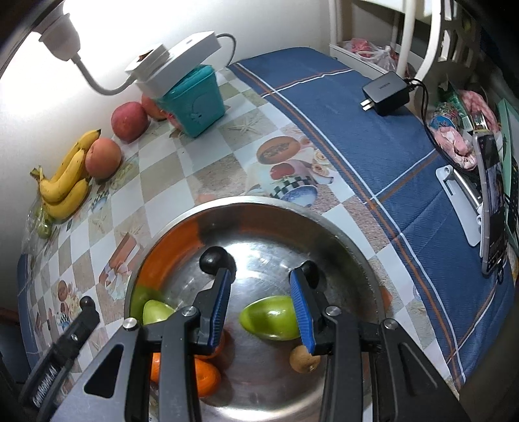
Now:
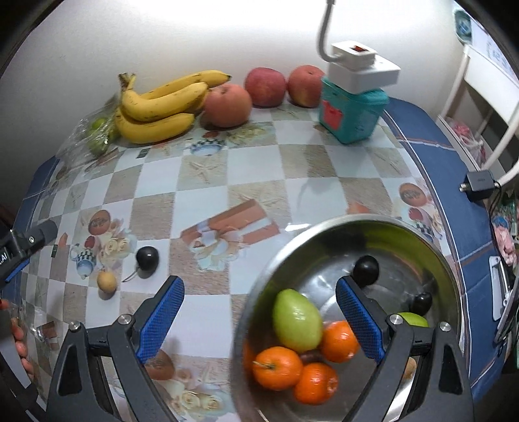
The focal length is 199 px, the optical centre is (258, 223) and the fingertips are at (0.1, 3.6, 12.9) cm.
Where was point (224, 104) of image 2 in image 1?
[94, 162]
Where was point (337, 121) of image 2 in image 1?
[177, 122]
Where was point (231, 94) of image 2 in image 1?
[95, 152]
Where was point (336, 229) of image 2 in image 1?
[167, 237]
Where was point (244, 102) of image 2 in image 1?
[108, 151]
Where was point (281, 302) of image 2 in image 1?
[144, 313]
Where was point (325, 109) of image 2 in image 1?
[167, 117]
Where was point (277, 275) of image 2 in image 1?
[136, 292]
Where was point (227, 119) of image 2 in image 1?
[104, 172]
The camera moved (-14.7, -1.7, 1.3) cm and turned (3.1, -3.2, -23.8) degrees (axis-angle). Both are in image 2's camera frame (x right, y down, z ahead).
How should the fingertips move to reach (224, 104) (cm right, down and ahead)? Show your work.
Match in image 1: (94, 162)
Lens distortion: too large to triangulate
Estimated depth ≈ 23.9 cm
Right of the camera ≈ -4.7 cm
Down from the camera ≈ -16.6 cm
From the fingertips = (right, down, depth) - fingertips = (-4.7, -16.6, 23.9) - (0.1, 3.6, 12.9) = (-4.8, -20.2, 11.0) cm
If I closed now, would that point be between the fingertips? no
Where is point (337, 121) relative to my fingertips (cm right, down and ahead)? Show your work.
Match in image 1: (177, 122)
Lens distortion: too large to triangulate
Estimated depth ≈ 23.6 cm
Right of the camera ≈ 11.0 cm
Down from the camera ≈ -14.2 cm
From the fingertips = (right, down, depth) - fingertips = (11.0, -14.2, 23.6) - (0.1, 3.6, 12.9) = (10.9, -17.8, 10.7) cm
If I closed now, would that point be between the fingertips? no
